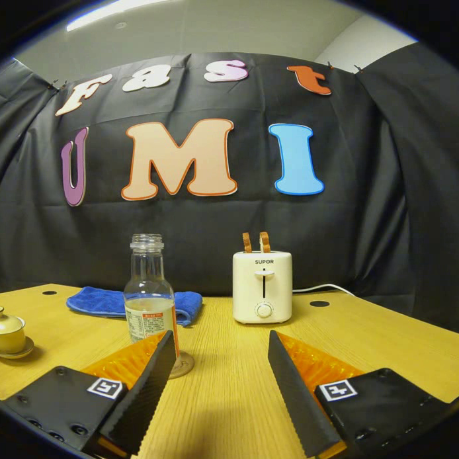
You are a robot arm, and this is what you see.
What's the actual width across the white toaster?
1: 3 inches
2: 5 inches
2
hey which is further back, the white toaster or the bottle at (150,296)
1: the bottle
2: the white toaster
2
